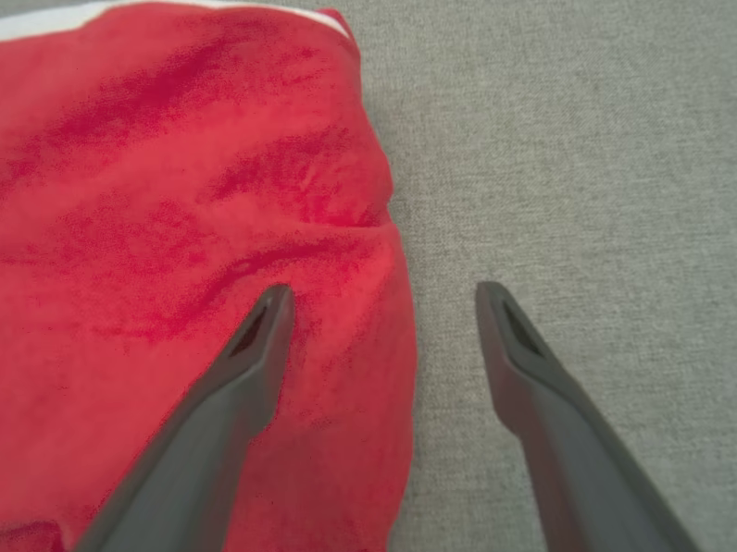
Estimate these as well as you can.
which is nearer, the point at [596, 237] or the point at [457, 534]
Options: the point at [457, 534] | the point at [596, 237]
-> the point at [457, 534]
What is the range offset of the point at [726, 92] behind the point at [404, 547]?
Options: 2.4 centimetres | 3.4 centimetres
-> 3.4 centimetres
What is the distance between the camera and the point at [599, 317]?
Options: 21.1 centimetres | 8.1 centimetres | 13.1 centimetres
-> 13.1 centimetres
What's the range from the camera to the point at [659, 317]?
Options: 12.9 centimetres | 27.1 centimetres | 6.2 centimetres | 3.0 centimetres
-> 12.9 centimetres
